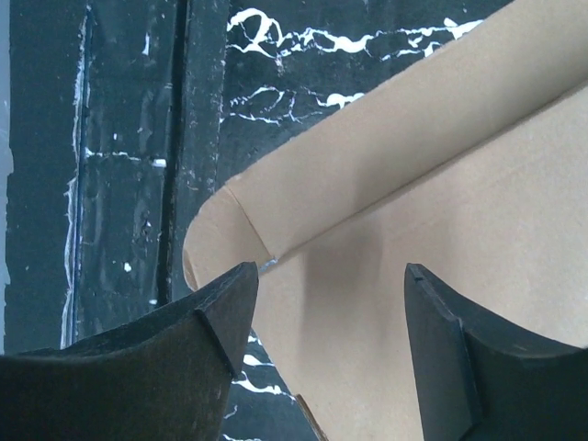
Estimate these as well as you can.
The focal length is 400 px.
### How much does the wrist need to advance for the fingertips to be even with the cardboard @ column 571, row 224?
Approximately 2.6 centimeters.

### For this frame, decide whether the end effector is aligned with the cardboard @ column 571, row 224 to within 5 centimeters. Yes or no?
No.

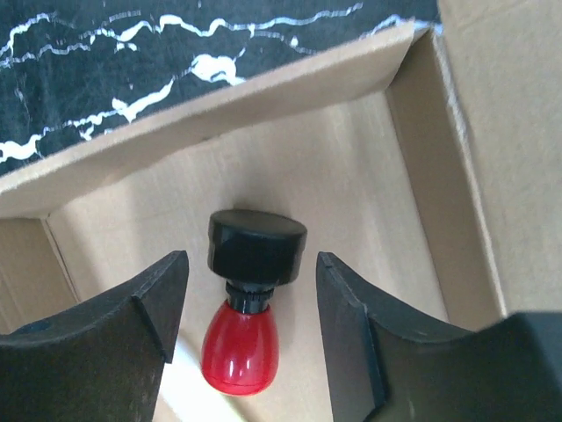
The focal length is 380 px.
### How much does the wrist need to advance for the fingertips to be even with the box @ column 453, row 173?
Approximately 0.6 centimeters.

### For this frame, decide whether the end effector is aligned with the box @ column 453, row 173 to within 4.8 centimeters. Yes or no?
No.

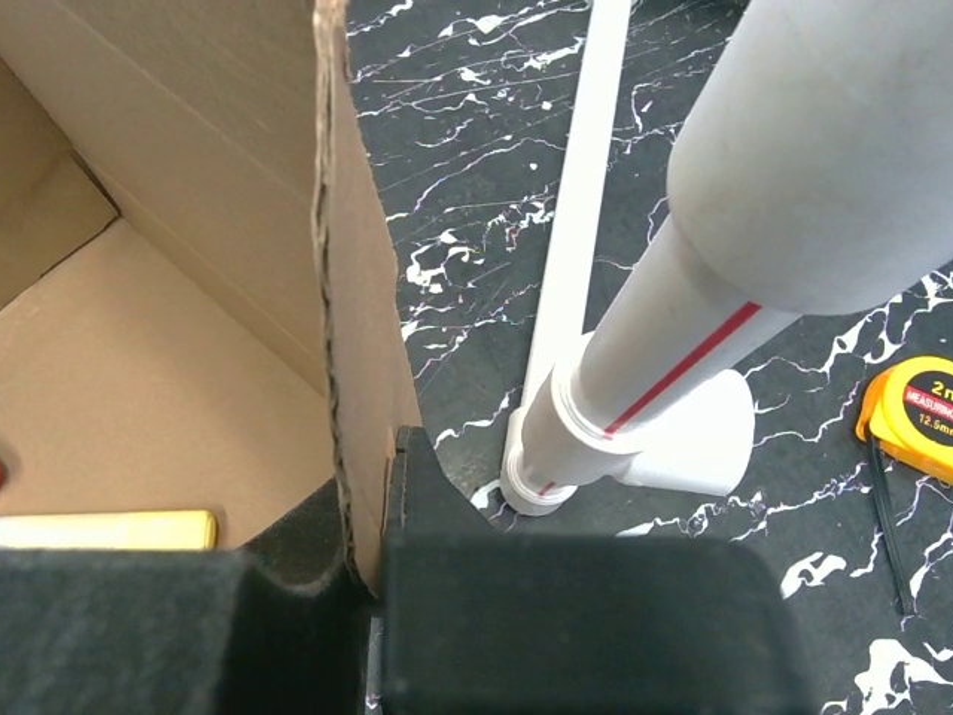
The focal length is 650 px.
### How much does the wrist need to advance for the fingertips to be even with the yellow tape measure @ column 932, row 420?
Approximately 9.8 centimeters.

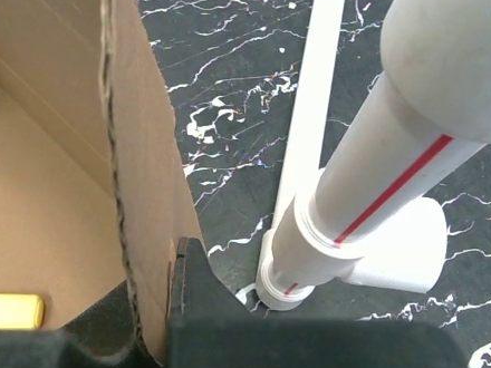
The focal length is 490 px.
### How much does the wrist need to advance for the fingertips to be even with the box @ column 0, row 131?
Approximately 19.7 centimeters.

